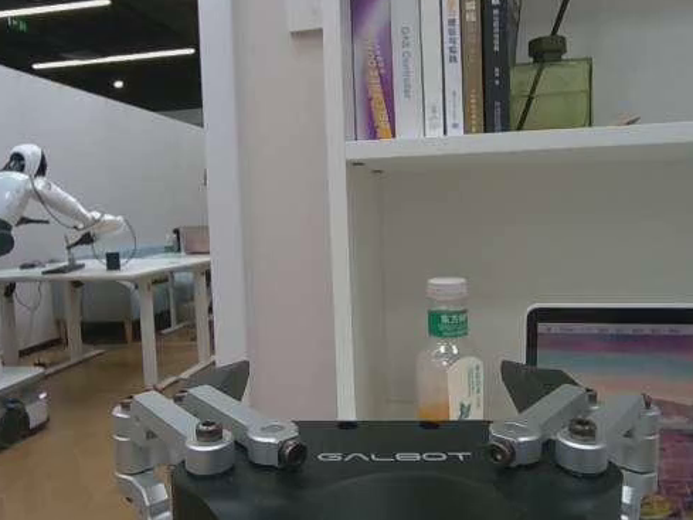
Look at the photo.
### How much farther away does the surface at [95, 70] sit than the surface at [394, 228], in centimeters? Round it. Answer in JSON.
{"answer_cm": 561}

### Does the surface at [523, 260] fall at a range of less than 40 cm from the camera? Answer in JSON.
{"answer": false}

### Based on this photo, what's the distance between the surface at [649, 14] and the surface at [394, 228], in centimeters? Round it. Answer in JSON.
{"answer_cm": 43}

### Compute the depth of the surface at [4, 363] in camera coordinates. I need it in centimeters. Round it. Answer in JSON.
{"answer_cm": 341}

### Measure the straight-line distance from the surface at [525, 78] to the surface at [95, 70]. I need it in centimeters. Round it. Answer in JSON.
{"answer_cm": 687}

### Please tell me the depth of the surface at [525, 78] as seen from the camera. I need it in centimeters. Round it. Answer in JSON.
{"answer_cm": 62}

